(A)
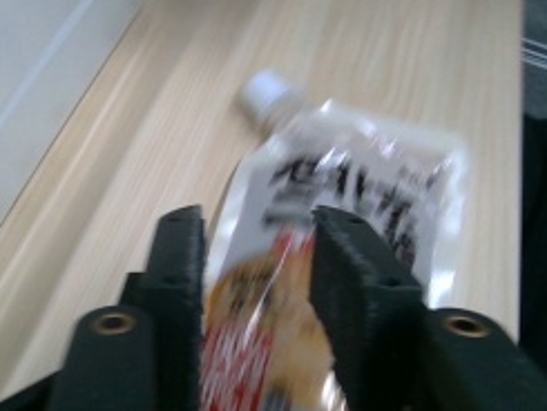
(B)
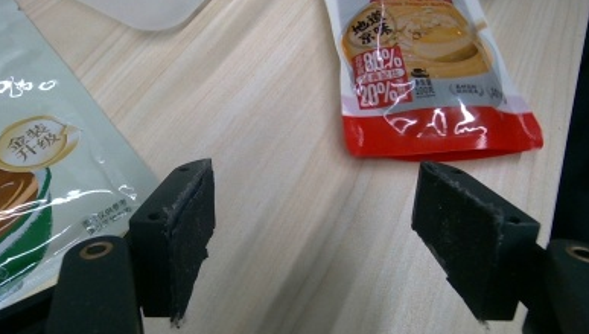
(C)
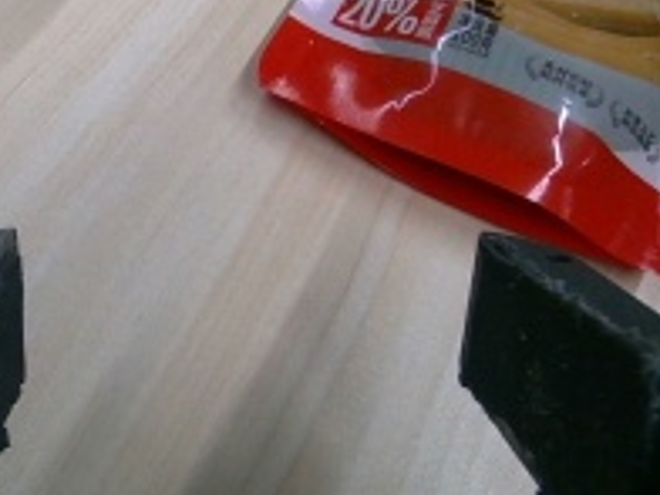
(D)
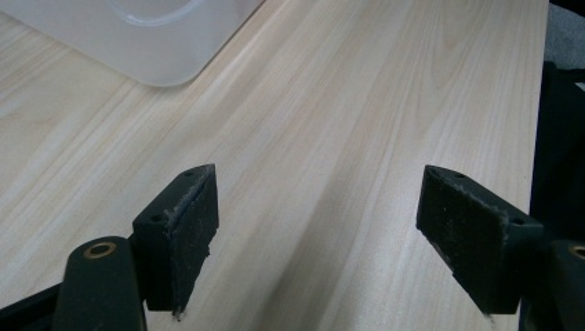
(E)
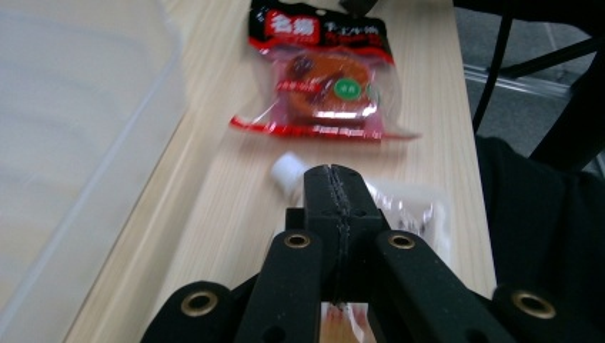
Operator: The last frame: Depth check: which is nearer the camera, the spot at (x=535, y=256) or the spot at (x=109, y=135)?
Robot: The spot at (x=109, y=135).
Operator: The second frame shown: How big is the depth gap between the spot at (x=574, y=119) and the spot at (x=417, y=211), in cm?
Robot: Approximately 16.0cm.
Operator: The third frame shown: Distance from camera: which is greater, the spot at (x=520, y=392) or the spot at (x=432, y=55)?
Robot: The spot at (x=432, y=55).
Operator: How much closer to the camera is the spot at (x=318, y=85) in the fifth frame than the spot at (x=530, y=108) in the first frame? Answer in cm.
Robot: 110.1cm.
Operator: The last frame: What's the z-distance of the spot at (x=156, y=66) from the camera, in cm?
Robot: Approximately 22.4cm.
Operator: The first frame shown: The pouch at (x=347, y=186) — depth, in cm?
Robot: Approximately 18.8cm.
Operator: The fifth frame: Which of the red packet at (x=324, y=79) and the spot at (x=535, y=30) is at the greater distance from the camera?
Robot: The spot at (x=535, y=30).
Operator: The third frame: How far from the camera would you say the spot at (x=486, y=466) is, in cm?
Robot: Approximately 13.8cm.
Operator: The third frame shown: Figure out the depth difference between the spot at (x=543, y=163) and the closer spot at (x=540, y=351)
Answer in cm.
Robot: Approximately 5.7cm.
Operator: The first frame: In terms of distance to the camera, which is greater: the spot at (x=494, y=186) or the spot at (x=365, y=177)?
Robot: The spot at (x=494, y=186).
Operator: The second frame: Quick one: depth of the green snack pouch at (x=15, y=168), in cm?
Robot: Approximately 12.1cm.
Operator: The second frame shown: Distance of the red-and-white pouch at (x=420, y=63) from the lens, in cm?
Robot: Approximately 14.9cm.
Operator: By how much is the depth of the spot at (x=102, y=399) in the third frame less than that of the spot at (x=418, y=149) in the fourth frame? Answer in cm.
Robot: 4.4cm.
